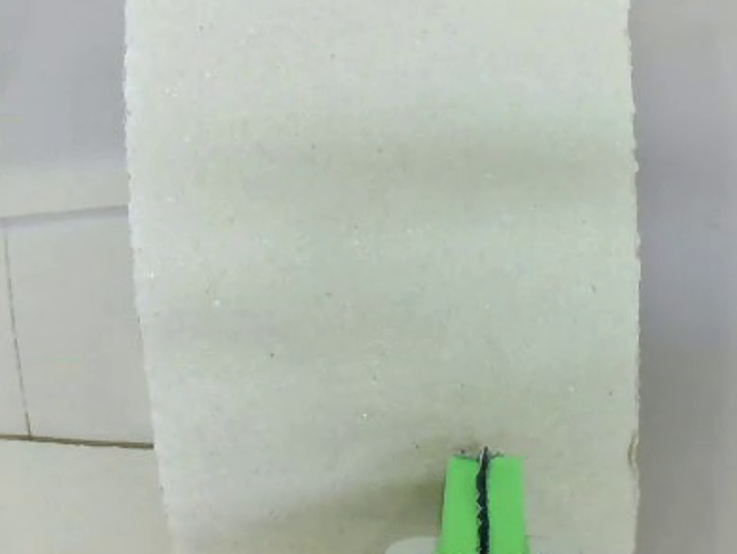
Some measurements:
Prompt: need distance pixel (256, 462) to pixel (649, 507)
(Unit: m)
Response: It comes to 0.160 m.

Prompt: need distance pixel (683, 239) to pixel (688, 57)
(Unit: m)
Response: It comes to 0.065 m.

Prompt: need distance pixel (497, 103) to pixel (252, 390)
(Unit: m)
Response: It comes to 0.080 m.

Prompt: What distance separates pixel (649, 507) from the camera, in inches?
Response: 9.1 in or so.

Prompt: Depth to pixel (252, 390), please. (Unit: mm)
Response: I'd say 148 mm.

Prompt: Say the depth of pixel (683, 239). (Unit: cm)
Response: Pixel (683, 239) sits about 22.0 cm away.

